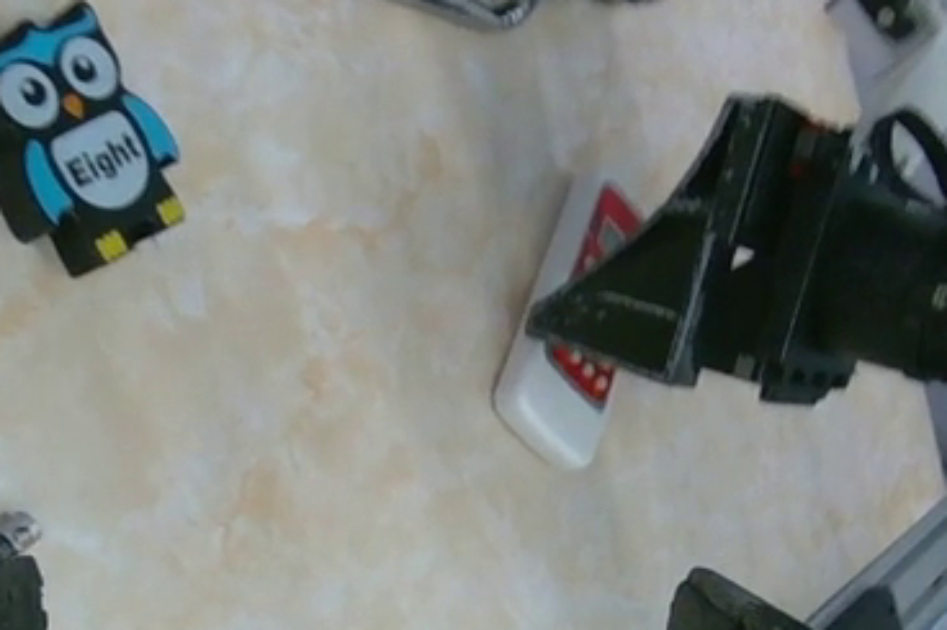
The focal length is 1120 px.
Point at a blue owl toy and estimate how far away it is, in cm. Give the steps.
Location: (73, 132)
Edges: (14, 28), (127, 254)
Size in pixels = √((127 − 14)² + (254 − 28)²) = 253 px
True size ≈ 6.9 cm
Depth = focal length × true size ÷ size in pixels = 1120 × 6.9 ÷ 253 = 30.5 cm
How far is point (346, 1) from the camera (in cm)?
42.0
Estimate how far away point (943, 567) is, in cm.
72.7
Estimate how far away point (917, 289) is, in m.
0.36
